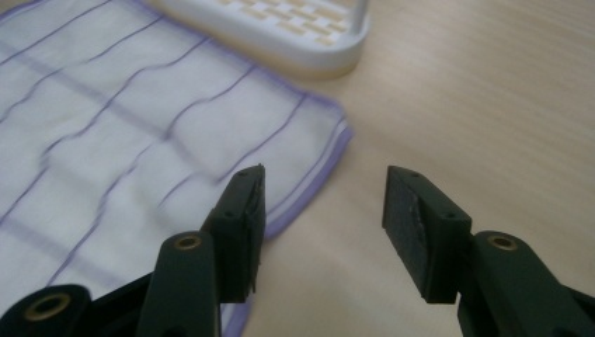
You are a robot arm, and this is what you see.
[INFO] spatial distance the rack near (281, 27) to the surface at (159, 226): 0.155 m.
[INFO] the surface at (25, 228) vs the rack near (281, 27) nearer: The surface at (25, 228).
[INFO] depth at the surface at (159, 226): 0.159 m.
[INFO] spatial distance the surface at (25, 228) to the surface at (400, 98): 0.230 m.
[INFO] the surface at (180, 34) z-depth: 0.226 m.
